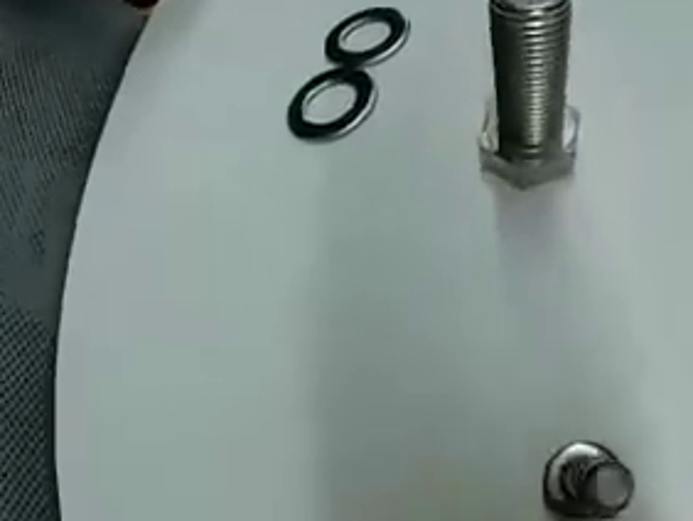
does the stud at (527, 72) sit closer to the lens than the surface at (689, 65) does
Yes
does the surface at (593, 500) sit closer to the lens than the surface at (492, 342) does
Yes
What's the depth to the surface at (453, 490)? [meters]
0.127
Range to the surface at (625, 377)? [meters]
0.121
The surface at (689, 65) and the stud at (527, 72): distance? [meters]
0.092
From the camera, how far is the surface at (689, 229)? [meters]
0.130
